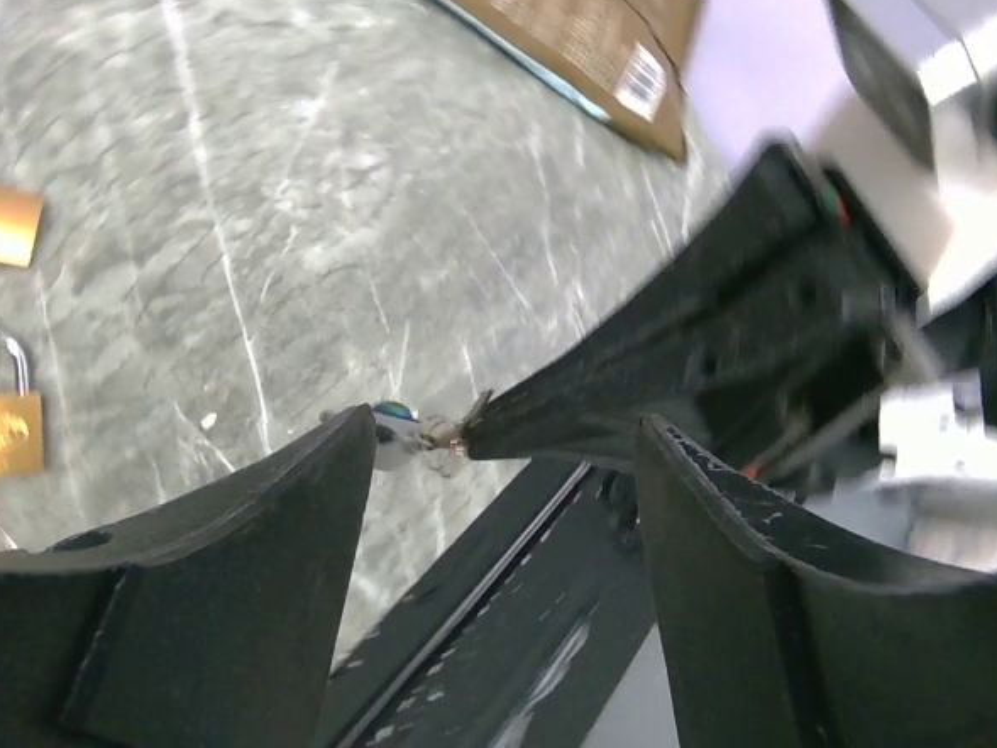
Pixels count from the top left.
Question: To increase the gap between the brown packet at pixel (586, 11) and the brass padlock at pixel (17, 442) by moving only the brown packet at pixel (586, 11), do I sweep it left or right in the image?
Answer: right

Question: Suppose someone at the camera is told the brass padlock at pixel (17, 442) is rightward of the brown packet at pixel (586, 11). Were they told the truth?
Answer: no

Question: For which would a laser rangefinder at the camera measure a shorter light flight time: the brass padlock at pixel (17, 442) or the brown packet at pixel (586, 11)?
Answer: the brass padlock

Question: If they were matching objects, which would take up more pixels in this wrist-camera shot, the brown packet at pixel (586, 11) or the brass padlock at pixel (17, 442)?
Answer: the brass padlock

